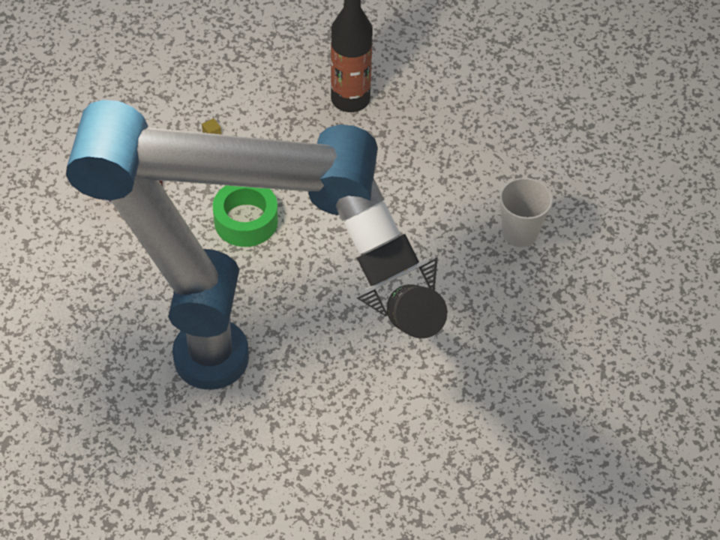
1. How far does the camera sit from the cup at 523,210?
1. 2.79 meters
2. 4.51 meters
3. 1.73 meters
1
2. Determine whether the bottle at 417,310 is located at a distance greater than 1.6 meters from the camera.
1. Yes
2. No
1
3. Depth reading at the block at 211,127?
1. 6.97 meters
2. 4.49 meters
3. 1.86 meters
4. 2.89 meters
4
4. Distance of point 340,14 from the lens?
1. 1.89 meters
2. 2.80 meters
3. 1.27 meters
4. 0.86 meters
2
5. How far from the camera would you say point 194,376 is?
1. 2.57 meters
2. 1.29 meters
1
